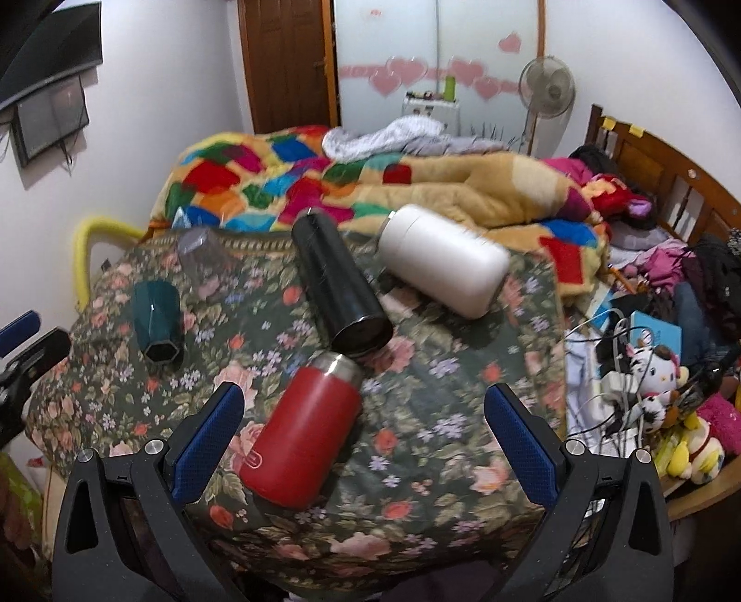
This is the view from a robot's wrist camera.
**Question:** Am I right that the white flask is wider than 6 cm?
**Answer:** yes

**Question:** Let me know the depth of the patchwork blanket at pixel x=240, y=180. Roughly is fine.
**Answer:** 71 cm

